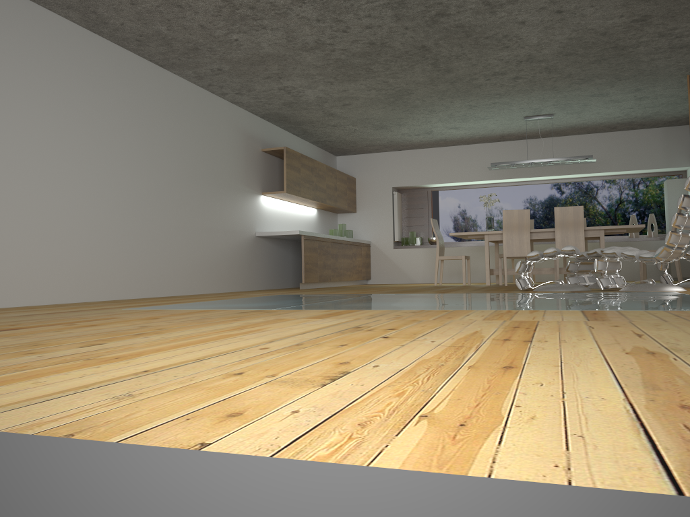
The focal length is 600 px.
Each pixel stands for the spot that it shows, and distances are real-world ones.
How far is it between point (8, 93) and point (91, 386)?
13.9 feet

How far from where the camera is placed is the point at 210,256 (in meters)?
7.16

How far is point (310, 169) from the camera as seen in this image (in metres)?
9.19

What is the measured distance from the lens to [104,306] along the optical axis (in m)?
4.37

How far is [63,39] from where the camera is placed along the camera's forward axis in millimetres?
5117

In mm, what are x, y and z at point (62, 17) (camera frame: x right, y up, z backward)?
(-2419, 1908, -5112)

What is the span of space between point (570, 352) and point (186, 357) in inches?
38.4

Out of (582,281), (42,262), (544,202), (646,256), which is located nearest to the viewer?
(42,262)

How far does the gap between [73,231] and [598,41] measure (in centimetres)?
525

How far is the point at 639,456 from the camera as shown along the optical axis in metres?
0.66

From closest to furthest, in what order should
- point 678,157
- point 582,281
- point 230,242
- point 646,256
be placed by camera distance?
point 646,256, point 582,281, point 230,242, point 678,157

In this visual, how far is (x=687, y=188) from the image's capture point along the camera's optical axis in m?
5.00

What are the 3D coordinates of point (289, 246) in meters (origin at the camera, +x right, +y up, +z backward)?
(-0.86, -0.10, -9.27)

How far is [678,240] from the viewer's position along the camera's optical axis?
5183mm

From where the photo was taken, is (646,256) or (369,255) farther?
(369,255)

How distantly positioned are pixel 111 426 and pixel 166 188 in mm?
5828

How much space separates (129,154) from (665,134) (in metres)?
8.17

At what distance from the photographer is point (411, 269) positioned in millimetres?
10843

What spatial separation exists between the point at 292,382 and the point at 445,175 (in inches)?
388

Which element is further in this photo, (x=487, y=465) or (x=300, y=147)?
(x=300, y=147)

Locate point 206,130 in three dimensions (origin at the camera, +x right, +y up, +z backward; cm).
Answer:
(-166, 132, -717)

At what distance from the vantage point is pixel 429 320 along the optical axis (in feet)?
8.37

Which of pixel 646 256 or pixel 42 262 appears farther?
pixel 646 256
